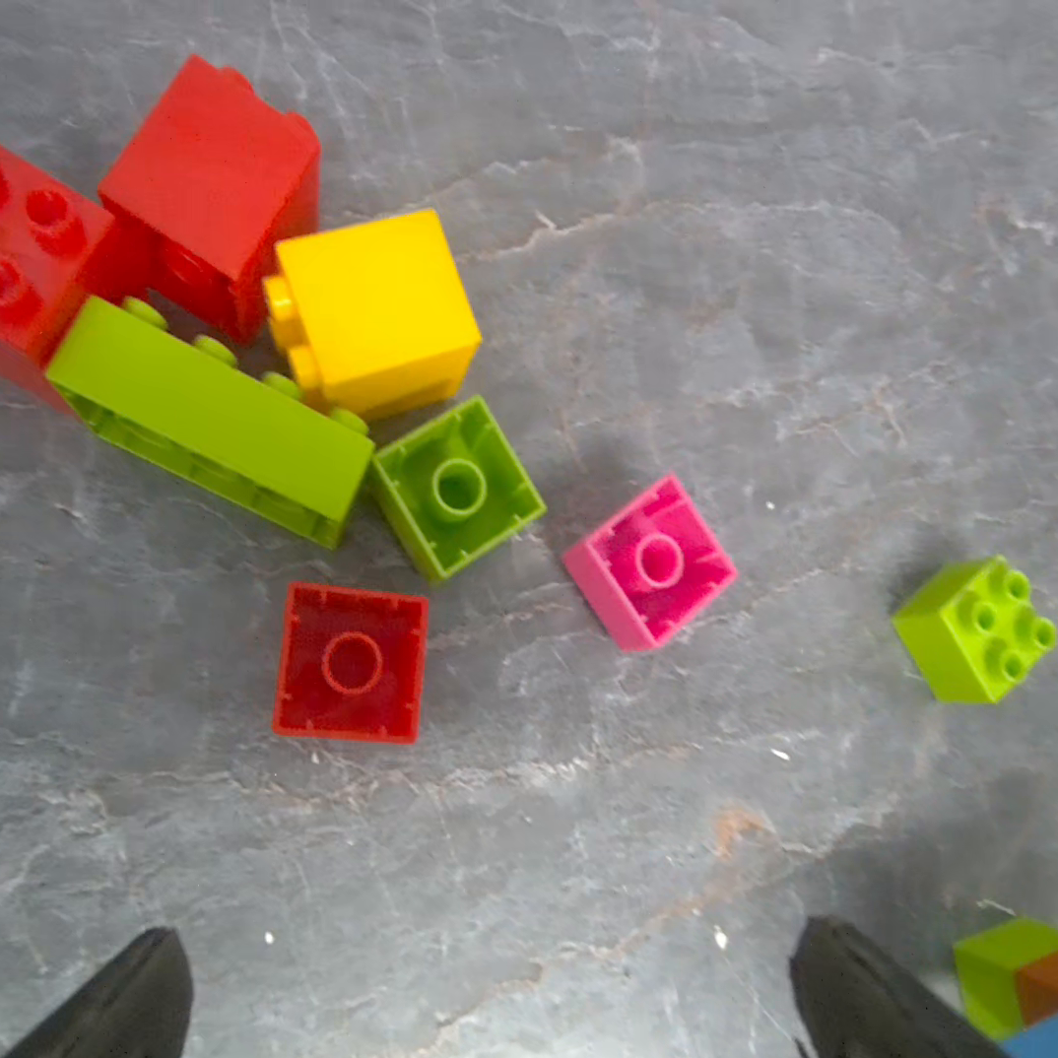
[request] If the image is cropped to the columns between its left edge and the red square lego brick at 357,633's center, is the green brick at 166,400's center inside the crop?
[reply] yes
[request] If the wrist camera were rolled a half turn about its viewing axis before the shot, which side of the red square lego brick at 357,633 would the green brick at 166,400 appear on, left or right?
[reply] right
